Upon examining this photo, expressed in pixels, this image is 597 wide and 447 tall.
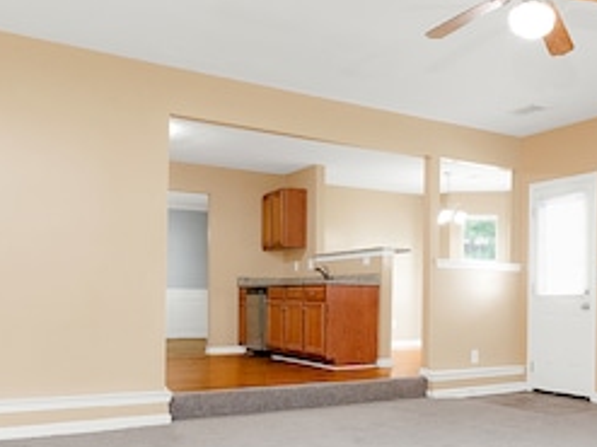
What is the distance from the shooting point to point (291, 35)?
190 inches

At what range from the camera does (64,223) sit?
17.4 feet

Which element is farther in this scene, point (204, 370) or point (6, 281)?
point (204, 370)

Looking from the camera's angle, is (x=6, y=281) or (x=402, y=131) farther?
(x=402, y=131)

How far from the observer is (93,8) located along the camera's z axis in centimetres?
471

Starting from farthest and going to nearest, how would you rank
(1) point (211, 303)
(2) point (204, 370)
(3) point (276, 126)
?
(1) point (211, 303) > (2) point (204, 370) > (3) point (276, 126)

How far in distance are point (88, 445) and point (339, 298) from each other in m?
3.23

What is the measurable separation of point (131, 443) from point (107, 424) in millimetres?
556

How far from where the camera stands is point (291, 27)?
472cm

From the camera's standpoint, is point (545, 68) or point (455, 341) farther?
point (455, 341)

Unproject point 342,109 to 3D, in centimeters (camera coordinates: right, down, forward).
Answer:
(42, -95, 625)

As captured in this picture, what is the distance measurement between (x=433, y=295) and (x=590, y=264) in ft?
4.88

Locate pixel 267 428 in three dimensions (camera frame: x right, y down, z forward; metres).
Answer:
(-0.20, 1.44, 5.03)

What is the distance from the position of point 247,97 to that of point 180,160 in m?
3.90

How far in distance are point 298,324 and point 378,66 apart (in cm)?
370

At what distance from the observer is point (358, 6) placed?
4.27 metres

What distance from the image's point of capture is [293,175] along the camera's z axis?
10.00 meters

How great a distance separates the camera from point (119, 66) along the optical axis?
5.56 metres

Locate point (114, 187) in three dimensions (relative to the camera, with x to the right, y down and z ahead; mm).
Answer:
(-1196, -219, 5454)

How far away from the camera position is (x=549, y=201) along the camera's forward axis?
21.9 ft

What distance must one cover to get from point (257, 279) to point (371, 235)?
6.51 feet

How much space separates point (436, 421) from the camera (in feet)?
16.7

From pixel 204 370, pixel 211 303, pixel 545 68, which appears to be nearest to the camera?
pixel 545 68
